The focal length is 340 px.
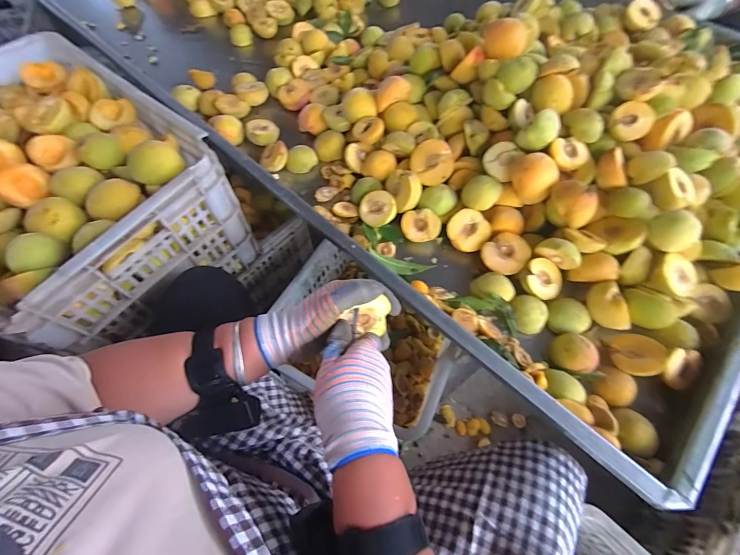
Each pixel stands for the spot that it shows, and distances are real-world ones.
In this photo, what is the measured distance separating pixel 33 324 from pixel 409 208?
20.34 inches

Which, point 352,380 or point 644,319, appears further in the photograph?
point 644,319

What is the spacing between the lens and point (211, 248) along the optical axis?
0.592 m

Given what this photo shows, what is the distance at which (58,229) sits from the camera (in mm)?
435

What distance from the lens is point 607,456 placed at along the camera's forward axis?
38.0 centimetres

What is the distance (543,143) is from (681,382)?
15.27 inches

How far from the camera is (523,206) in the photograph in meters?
0.567

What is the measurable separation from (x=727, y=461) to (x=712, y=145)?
555 mm

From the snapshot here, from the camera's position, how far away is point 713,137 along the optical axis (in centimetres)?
49.0

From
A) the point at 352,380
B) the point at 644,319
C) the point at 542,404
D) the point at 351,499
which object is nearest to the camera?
the point at 351,499

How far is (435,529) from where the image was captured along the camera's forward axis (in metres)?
0.372

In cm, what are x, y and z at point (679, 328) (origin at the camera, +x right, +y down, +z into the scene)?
(43.4, 7.2, 47.4)

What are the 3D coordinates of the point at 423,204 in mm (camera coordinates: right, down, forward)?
(93, -126, 588)

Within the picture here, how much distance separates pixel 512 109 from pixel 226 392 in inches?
23.80

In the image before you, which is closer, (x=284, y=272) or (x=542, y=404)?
(x=542, y=404)

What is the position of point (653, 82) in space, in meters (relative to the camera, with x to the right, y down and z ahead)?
(0.432, -0.297, 0.515)

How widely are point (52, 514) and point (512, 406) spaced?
85.7 cm

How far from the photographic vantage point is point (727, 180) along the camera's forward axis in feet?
1.714

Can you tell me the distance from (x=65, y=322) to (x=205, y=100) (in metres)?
0.539

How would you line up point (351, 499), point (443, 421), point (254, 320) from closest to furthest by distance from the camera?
point (351, 499), point (254, 320), point (443, 421)

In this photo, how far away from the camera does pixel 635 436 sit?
1.340ft

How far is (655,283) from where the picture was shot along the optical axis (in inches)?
18.94
